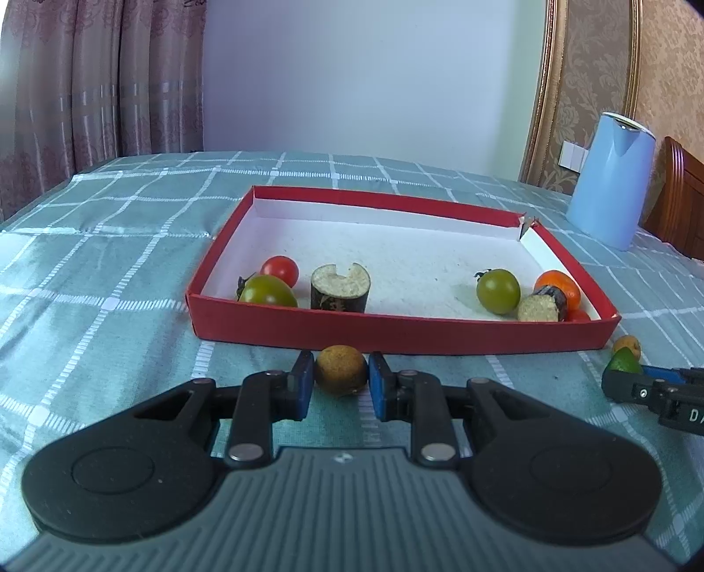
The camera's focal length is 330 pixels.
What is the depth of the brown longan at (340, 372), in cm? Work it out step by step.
Real size ≈ 2.3 cm
Opposite edges: (339, 345), (341, 396)
Size in pixels = √((341 − 339)² + (396 − 345)²) = 51 px
Depth = focal length × real size ÷ size in pixels = 330 × 2.3 ÷ 51 = 14.9 cm
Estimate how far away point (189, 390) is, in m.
0.088
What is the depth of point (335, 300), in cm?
17.9
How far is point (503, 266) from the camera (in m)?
0.299
